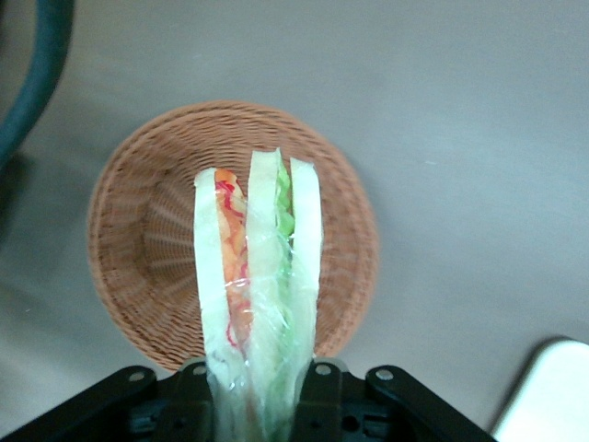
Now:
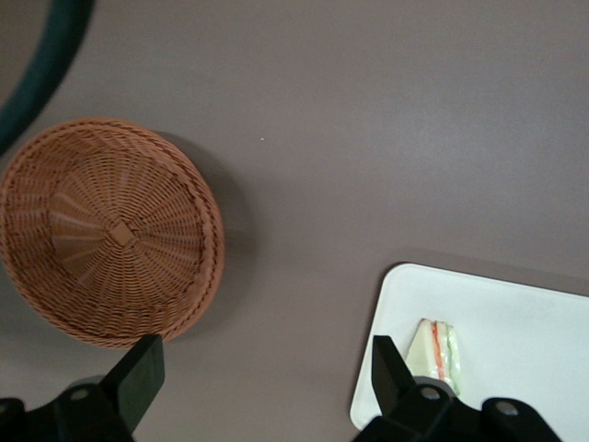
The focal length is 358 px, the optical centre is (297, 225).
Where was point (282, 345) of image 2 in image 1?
hidden
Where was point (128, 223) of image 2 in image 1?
hidden
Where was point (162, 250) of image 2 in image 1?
hidden
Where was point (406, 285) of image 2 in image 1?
[563, 367]
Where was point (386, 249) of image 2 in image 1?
[548, 319]
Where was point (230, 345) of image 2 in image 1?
hidden
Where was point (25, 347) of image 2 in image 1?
[80, 354]
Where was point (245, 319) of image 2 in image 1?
[353, 369]
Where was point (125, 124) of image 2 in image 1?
[284, 118]
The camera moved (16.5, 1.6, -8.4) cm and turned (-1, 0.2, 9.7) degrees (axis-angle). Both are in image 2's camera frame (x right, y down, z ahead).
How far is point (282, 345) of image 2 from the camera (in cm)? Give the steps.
Same point in image 1: hidden, so can't triangulate
Depth ≈ 50.9 cm
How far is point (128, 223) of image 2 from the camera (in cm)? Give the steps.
Same point in image 1: hidden, so can't triangulate
Depth ≈ 46.6 cm
